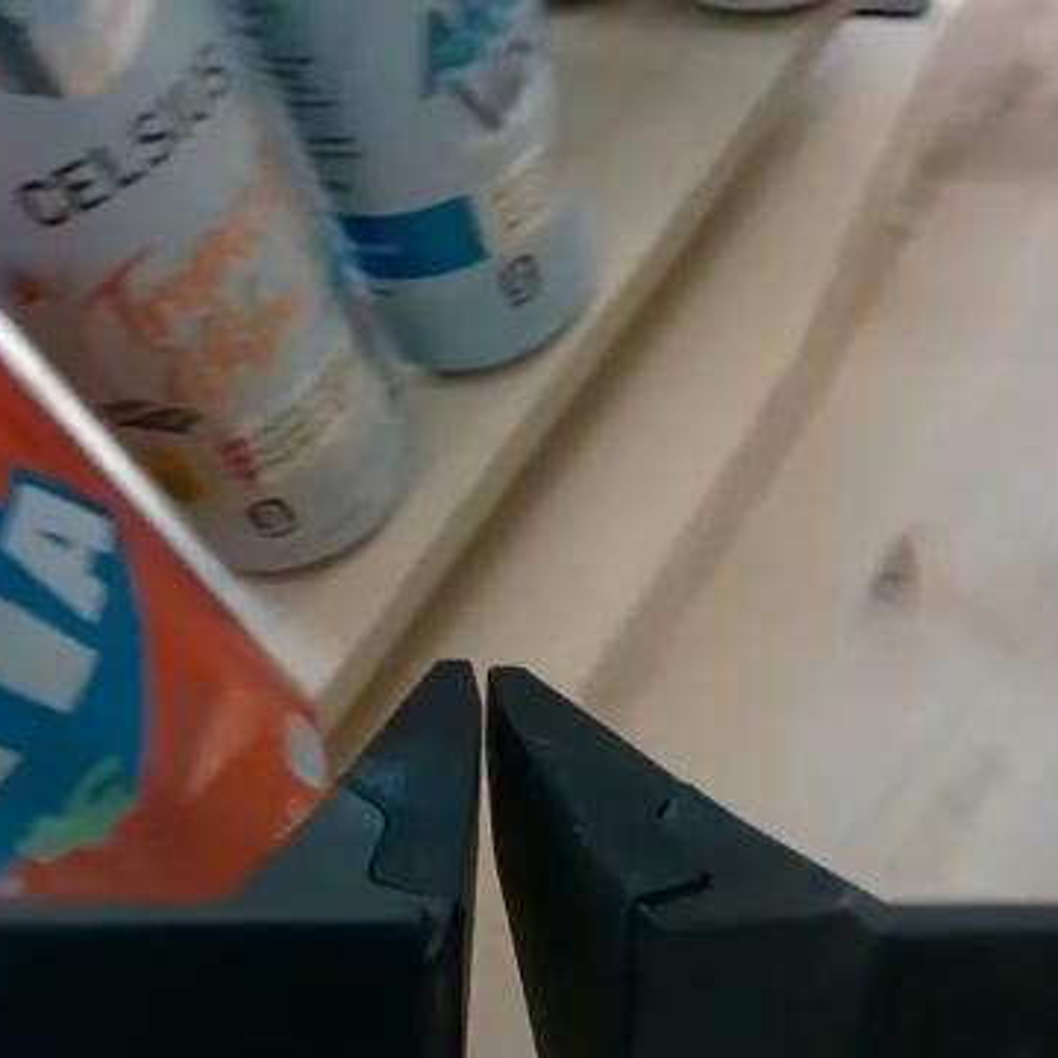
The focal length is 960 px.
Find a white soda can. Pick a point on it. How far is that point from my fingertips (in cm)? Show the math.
Where the fingertips would meet: at (481, 704), depth: about 11.0 cm
White soda can: at (415, 77), depth: about 16.0 cm
Ahead = object depth - fingertip depth = 16.0 - 11.0 = 5.0 cm
Right of the fingertips: about -0.6 cm
Down from the fingertips: about -9.7 cm
Straight-line distance = sqrt(ahead^2 + right^2 + down^2) = sqrt(5.0^2 + (-0.6)^2 + (-9.7)^2) = 10.9 cm
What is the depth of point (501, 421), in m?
0.214
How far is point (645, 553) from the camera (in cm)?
23.5
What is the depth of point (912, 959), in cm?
3.5
